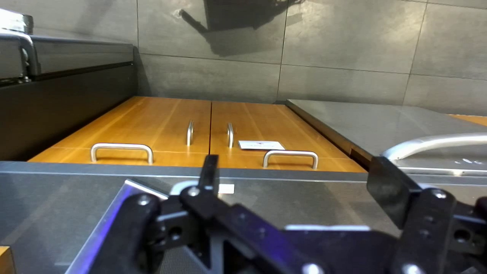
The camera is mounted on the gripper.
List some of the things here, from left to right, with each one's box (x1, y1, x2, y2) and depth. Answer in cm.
- wooden cabinet: [30, 97, 211, 167]; 74.8 cm
- wooden cabinet: [210, 102, 365, 172]; 83.8 cm
- silver framed panel: [286, 100, 487, 176]; 71.2 cm

